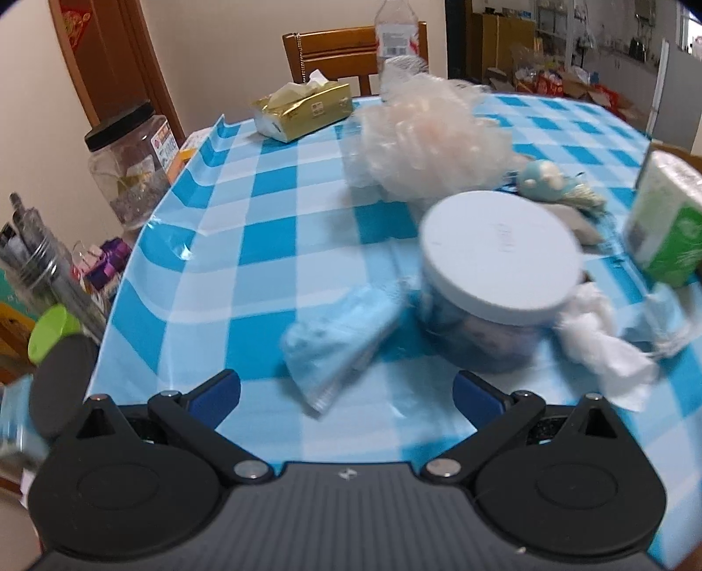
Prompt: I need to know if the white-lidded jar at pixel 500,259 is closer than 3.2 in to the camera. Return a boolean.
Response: false

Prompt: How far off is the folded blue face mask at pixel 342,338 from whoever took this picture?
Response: about 7.3 in

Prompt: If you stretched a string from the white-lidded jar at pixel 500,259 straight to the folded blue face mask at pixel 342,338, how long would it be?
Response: about 3.8 in

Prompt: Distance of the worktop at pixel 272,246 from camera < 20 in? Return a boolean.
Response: true

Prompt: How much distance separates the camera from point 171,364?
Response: about 8.6 in

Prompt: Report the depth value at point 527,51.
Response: about 97.9 in

